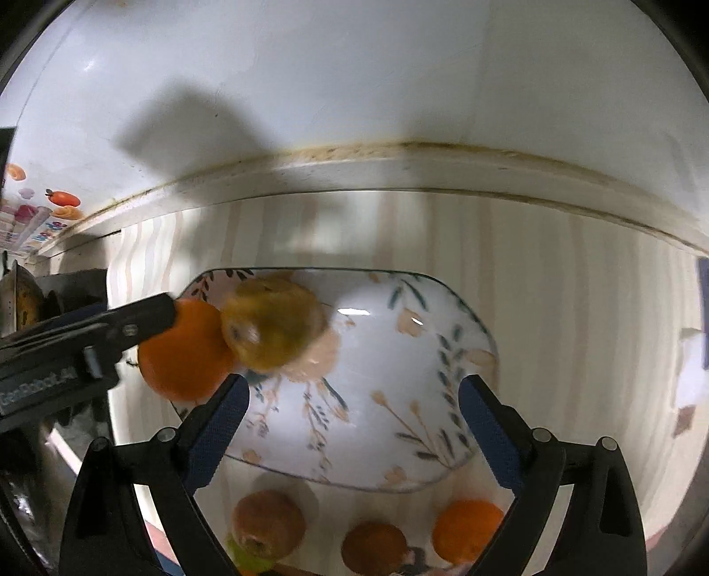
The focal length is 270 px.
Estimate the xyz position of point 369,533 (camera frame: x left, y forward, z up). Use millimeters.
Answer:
(-14, 169, -198)

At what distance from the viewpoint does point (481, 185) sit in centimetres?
19.3

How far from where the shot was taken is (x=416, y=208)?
0.695 feet

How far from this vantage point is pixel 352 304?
0.664 feet

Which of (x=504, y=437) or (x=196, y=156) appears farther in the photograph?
(x=196, y=156)

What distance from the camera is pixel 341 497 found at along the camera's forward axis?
199mm

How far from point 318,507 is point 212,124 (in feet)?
1.079

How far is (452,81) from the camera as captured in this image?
0.346 ft

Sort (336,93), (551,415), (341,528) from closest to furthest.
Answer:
(336,93) < (551,415) < (341,528)

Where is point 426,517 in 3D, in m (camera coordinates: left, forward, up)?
(-0.066, 0.183, -0.197)

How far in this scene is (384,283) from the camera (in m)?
0.188

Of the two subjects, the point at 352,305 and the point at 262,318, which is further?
the point at 352,305

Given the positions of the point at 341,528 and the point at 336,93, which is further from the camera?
the point at 341,528

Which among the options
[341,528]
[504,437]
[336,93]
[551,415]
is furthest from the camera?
[341,528]

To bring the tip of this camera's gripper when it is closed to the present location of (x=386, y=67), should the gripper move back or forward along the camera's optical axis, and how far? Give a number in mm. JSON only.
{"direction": "back", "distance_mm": 26}

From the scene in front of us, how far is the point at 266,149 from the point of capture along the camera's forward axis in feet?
0.606

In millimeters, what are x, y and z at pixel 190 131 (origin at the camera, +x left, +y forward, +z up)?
(120, 146, 124)

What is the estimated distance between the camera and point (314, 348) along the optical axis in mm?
207

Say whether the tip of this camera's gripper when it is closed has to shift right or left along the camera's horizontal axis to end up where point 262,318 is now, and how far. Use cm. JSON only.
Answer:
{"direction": "left", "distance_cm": 5.4}

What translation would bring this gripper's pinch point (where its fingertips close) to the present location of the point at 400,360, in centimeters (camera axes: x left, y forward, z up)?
(-3.3, 6.6, -0.7)

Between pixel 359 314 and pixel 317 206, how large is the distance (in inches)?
4.01

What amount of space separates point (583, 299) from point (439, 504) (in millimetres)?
222

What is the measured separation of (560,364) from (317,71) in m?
0.272

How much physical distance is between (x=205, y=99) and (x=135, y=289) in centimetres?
26.0

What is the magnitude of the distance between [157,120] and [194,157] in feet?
0.191

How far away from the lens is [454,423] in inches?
6.96

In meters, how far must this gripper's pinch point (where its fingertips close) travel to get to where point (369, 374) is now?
0.073
